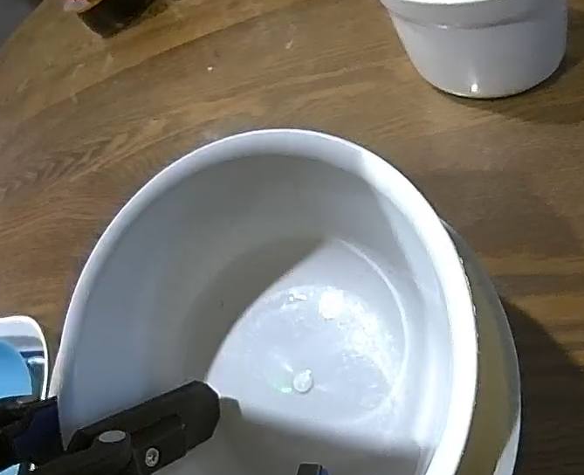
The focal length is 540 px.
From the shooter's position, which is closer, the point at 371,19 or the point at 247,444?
the point at 247,444

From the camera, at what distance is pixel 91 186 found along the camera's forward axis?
12.65 inches

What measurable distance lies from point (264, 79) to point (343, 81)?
52mm

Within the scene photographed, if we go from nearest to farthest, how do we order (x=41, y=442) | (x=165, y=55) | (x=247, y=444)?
(x=41, y=442) → (x=247, y=444) → (x=165, y=55)

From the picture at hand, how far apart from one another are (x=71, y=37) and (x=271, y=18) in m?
0.268

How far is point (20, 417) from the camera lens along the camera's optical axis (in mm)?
132

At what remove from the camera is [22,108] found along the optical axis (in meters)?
0.454

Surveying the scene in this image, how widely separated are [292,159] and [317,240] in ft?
0.098

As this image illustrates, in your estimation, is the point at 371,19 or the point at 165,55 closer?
the point at 371,19

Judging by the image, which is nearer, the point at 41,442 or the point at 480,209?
the point at 41,442

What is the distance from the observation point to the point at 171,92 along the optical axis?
1.094ft

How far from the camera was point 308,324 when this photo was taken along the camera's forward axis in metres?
0.160

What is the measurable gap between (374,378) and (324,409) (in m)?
0.018

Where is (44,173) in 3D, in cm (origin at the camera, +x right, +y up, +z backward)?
(-18.1, 5.3, -36.3)

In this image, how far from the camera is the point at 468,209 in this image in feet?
0.654

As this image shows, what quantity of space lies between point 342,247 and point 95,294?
7.3cm

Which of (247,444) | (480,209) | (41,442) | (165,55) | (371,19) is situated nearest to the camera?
(41,442)

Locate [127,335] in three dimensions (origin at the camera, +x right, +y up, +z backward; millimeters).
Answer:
(-51, -28, -158)

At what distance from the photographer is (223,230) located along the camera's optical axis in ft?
0.528

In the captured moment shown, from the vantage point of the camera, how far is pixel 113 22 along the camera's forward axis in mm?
423

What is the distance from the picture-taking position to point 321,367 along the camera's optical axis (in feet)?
0.506

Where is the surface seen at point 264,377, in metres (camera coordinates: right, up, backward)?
(-0.009, -0.043, -0.162)
